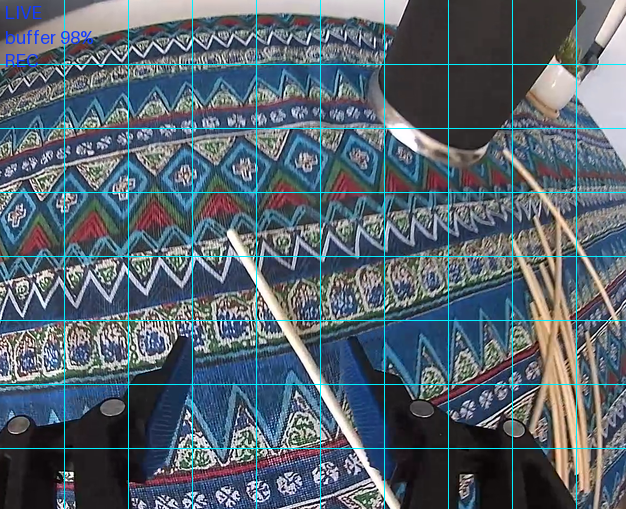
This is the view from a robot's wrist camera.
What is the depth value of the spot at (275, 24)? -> Close to 267 millimetres.
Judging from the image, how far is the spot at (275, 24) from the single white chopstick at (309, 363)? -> Estimated: 299 millimetres.
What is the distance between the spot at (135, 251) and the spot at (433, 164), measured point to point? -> About 206 millimetres, straight-line.
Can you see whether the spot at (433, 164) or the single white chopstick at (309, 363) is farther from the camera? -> the spot at (433, 164)
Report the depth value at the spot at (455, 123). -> The camera is 206 millimetres from the spot at (455, 123).
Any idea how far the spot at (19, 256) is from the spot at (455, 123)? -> Roughly 290 millimetres in a straight line.
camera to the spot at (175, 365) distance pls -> I'd say 92 millimetres.
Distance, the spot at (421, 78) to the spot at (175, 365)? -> I'd say 218 millimetres.
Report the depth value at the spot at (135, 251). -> About 151 millimetres.
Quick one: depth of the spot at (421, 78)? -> About 194 millimetres.
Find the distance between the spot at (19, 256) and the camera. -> 132 millimetres or so.
